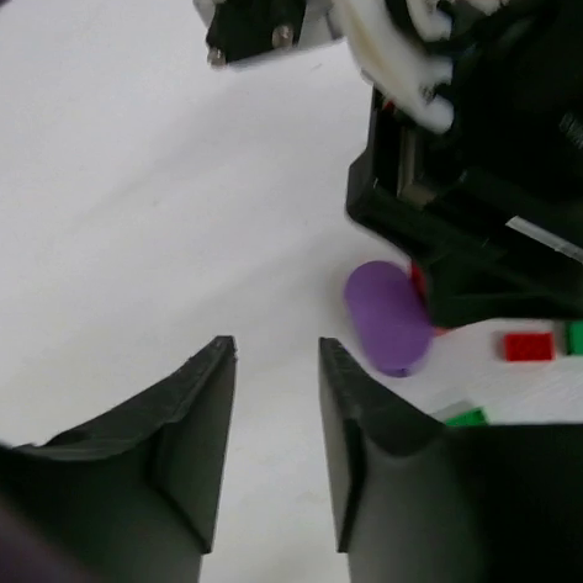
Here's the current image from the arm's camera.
For the small red lego seen at (523, 345), what's the left/right correction for the gripper? Round it.
Right 14 cm.
Give the distance from the end effector fingertips to the purple round lego seen at (393, 327). Round it.
Around 13 cm.
After a 10 cm push forward along its pointing axis, is the end effector still shy of the small red lego seen at (523, 345)? (yes/no)
No.
